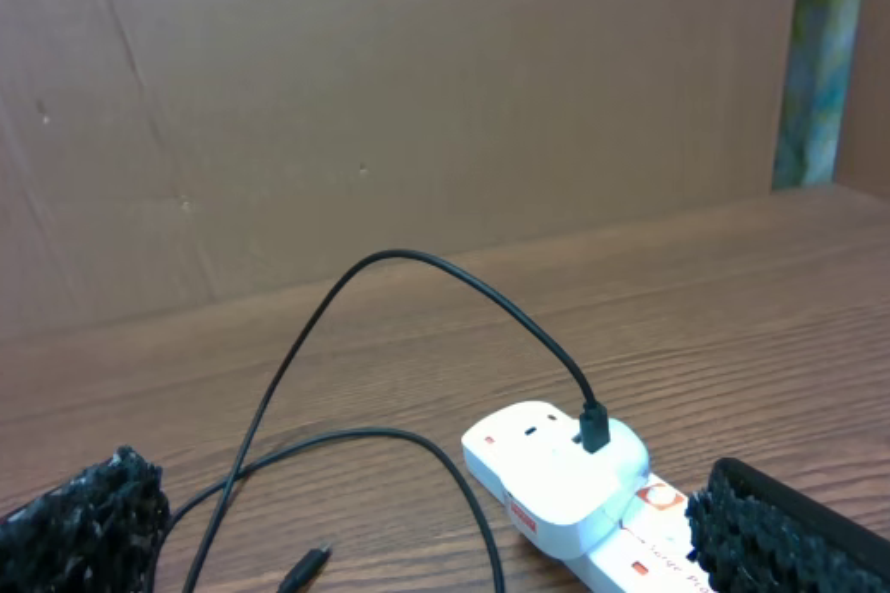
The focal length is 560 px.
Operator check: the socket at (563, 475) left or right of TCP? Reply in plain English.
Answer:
Right, that's it.
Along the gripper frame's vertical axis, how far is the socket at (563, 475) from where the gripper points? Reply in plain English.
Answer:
The up/down move of the end effector in its own frame that lines it up with the socket at (563, 475) is 11.6 cm down.
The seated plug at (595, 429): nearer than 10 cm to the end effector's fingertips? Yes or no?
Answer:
No.
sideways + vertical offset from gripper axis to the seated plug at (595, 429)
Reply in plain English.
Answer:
Go 7.3 cm to the right and 9.9 cm down.
